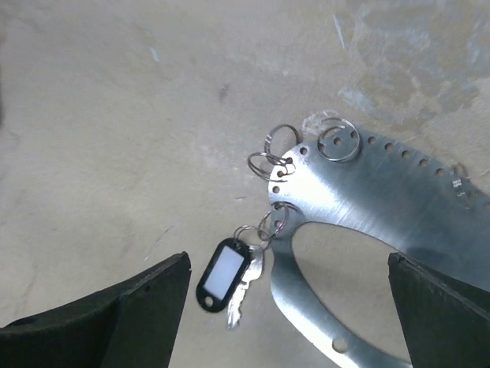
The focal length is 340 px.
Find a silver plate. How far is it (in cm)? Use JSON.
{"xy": [383, 193], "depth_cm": 18.5}
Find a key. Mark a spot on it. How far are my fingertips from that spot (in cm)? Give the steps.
Where the fingertips would meet: at (289, 254), depth ≈ 14.8 cm
Key: at (253, 272), depth ≈ 20.0 cm
Forward = object depth − fingertip depth = 20.0 − 14.8 = 5.2 cm
Right of the fingertips ≈ -2.1 cm
Down from the fingertips ≈ 2.0 cm
Distance = √(forward² + right² + down²) = √(5.2² + (-2.1)² + 2.0²) = 6.0 cm
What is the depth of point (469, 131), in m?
0.176
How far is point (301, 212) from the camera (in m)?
0.194
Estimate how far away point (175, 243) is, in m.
0.210
